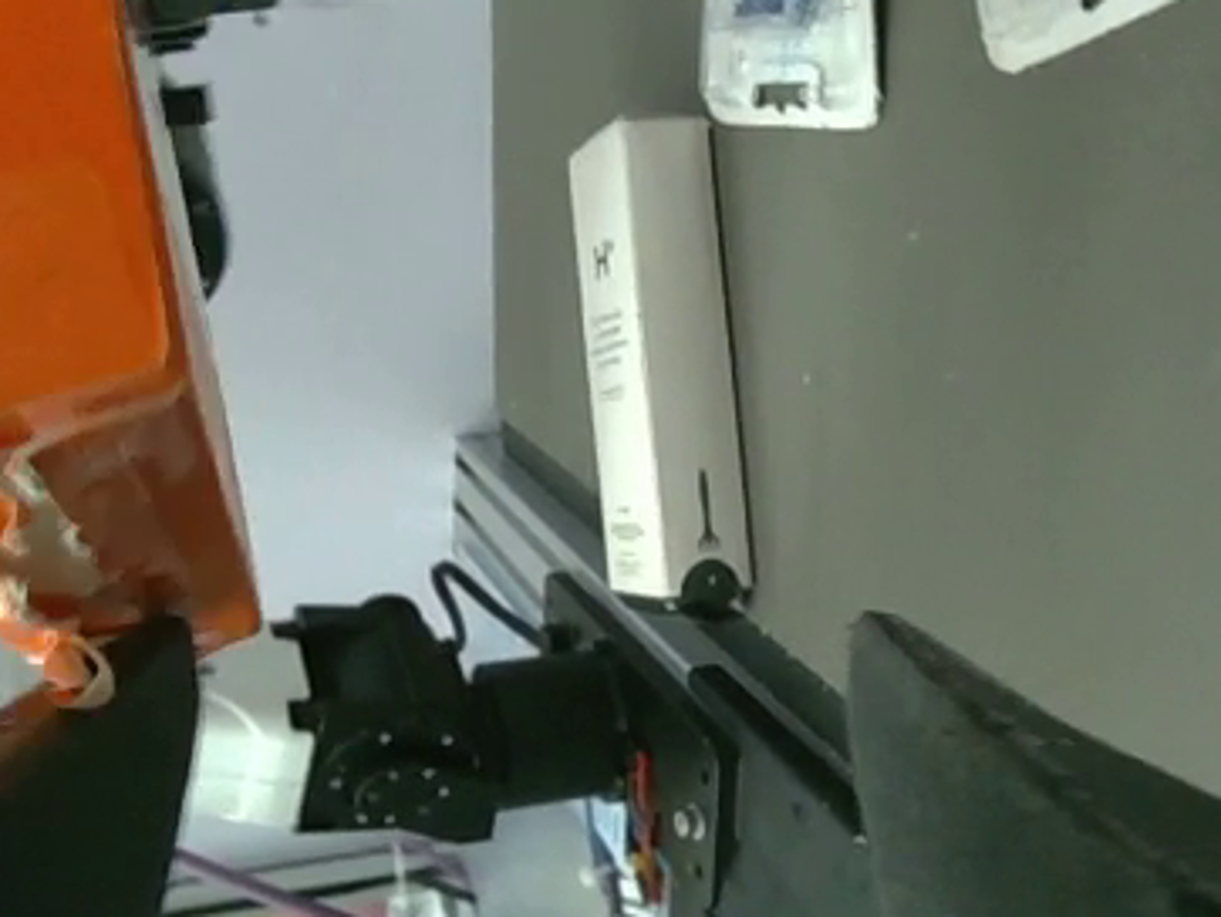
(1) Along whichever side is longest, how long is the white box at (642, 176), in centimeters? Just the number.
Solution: 16.7
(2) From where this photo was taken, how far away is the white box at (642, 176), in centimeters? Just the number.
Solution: 45.0
